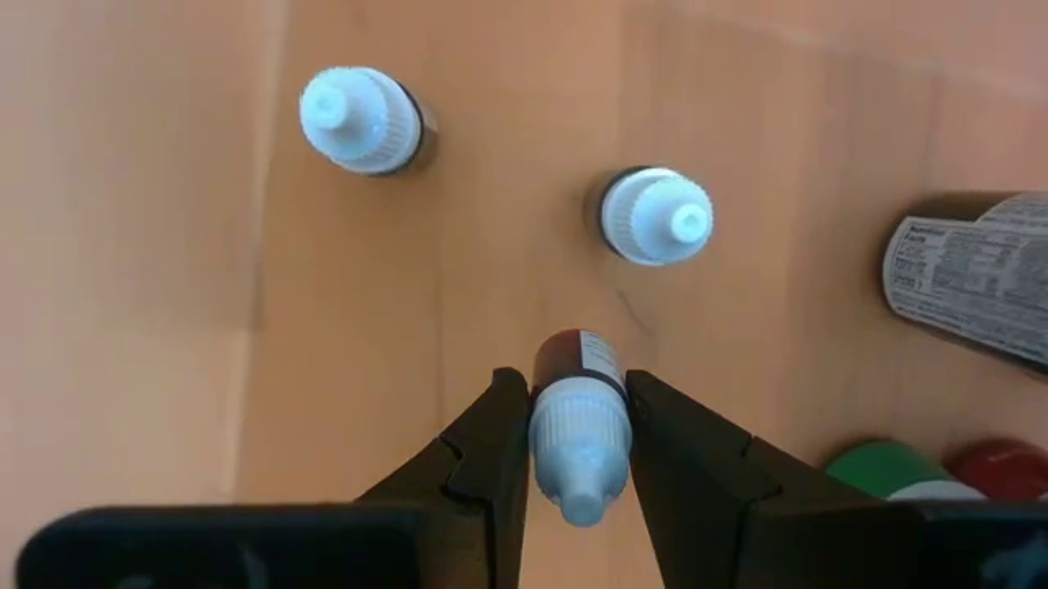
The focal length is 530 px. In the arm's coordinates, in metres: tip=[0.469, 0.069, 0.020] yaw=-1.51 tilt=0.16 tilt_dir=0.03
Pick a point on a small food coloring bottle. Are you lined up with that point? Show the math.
Small food coloring bottle: pixel (577, 429)
Where the gripper would land: (576, 387)
Gap right in the image ~ -0.002 m
Gap up in the image ~ 0.001 m
Image right, in the arm's axes = (cos(yaw), sin(yaw)) = (cos(-1.51), sin(-1.51)) = (0.061, -0.998)
Image up, in the arm's axes = (-sin(yaw), cos(yaw)) = (0.998, 0.061)
Move = gap right * image right + gap up * image up = -0.002 * (0.061, -0.998) + 0.001 * (0.998, 0.061) = (0.001, 0.002) m
New position = tip + move = (0.469, 0.069) + (0.001, 0.002) = (0.470, 0.071) m
Length of the move = sqrt(0.001**2 + 0.002**2) = 0.002 m
Lined up (within 0.02 m)? 0.002 < 0.02, so yes
